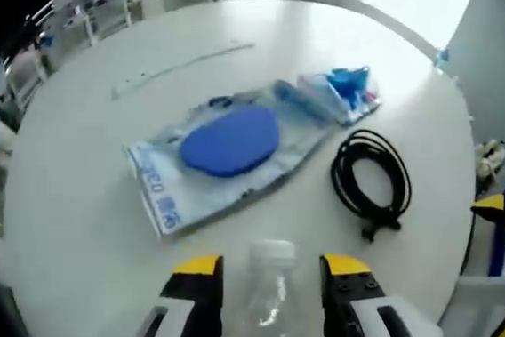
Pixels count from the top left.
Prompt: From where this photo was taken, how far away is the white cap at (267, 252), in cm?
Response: About 11.5cm

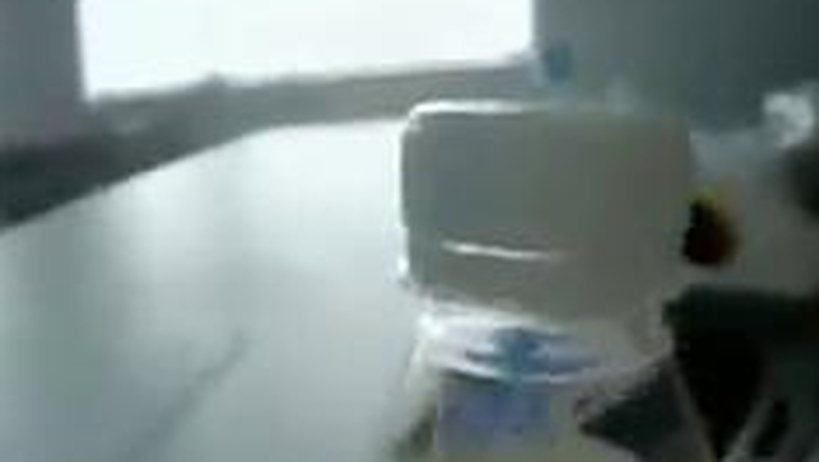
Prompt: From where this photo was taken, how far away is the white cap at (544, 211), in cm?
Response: About 7.1cm

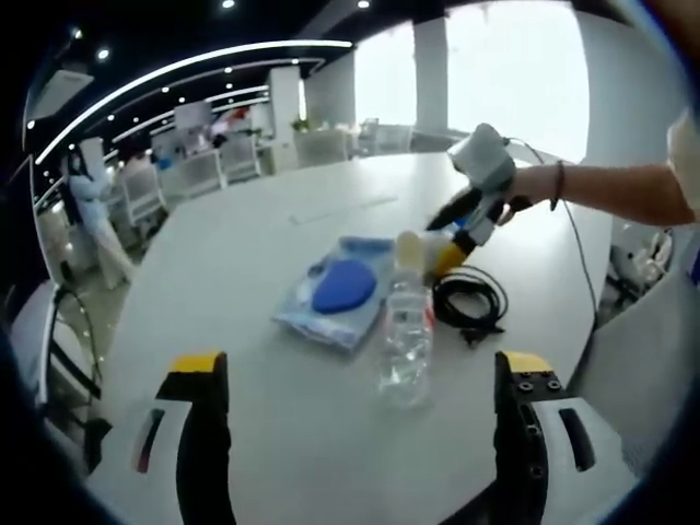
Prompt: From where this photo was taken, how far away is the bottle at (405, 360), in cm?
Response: About 18.9cm

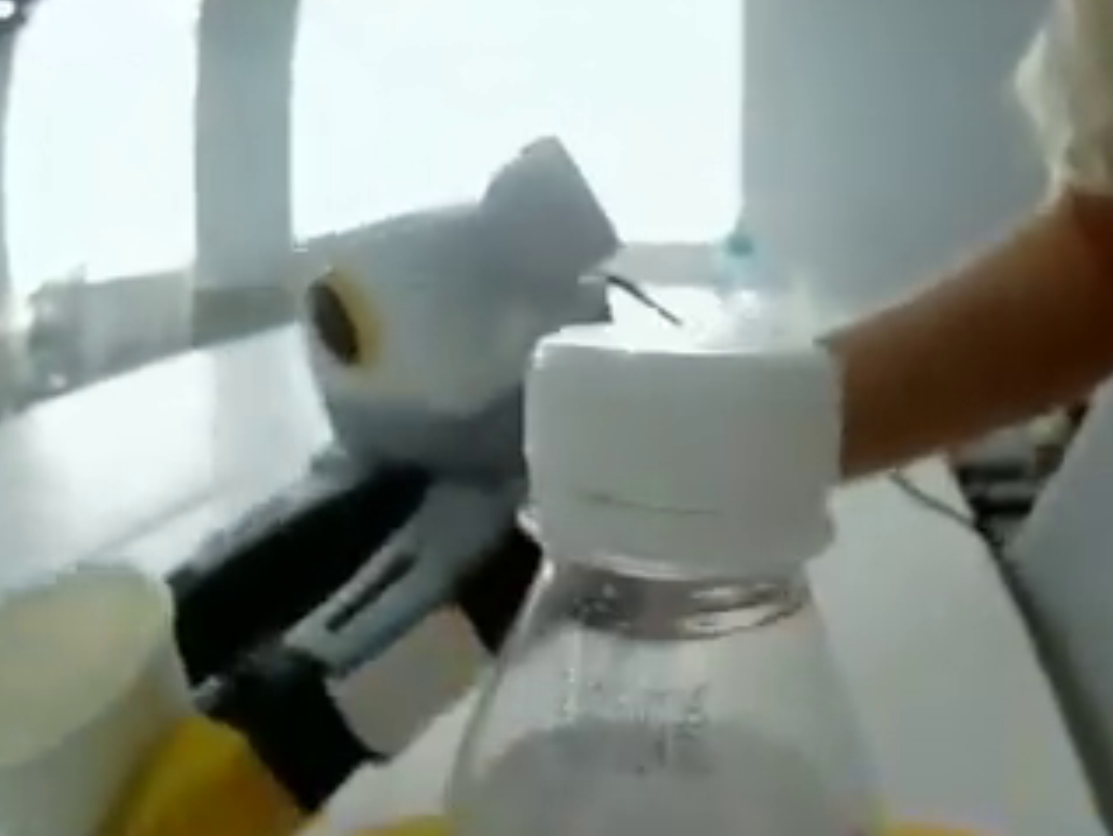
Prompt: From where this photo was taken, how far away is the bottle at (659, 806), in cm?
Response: About 7.3cm

